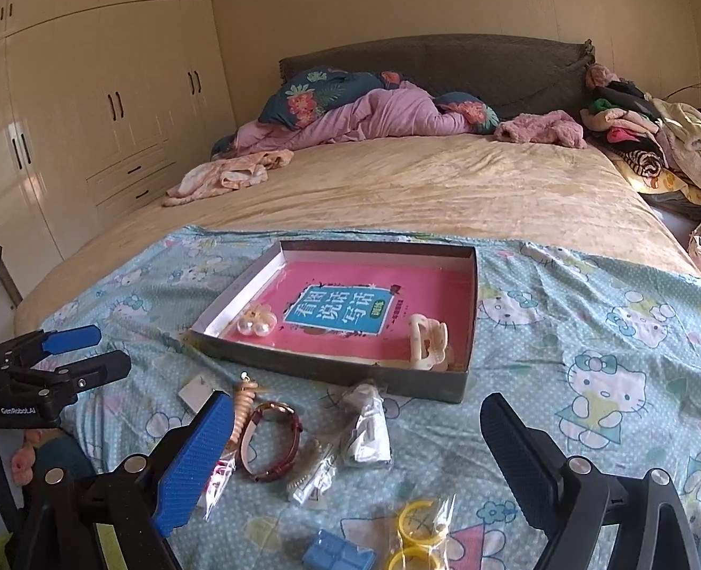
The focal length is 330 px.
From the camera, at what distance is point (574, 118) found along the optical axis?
1.398m

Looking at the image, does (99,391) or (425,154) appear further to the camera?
(425,154)

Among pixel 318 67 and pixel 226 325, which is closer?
pixel 226 325

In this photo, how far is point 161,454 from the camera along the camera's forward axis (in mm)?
73

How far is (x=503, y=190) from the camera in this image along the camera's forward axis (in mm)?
699

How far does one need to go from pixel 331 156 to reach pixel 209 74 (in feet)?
6.945

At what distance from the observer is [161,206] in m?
1.144

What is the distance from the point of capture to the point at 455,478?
0.683 ft

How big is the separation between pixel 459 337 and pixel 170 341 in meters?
0.357

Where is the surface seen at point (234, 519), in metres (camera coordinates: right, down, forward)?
(-0.096, 0.187, 0.202)

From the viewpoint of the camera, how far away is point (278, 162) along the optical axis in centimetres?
124.7

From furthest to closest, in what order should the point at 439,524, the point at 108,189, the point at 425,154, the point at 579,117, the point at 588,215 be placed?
the point at 108,189 → the point at 579,117 → the point at 425,154 → the point at 588,215 → the point at 439,524

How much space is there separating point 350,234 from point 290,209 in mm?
243

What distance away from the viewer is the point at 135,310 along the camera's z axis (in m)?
0.499

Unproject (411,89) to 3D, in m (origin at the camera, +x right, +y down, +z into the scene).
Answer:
(0.296, -0.989, 1.413)

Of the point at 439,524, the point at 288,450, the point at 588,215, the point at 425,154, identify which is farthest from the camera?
the point at 425,154

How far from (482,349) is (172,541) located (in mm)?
359

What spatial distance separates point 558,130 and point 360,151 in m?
0.873

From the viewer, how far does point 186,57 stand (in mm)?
2020

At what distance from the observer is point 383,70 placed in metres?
1.774

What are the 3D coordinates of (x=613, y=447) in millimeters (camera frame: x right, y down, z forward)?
(221, 131, 180)

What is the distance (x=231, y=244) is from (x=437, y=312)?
0.452 meters

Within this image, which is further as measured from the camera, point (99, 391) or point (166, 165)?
point (166, 165)
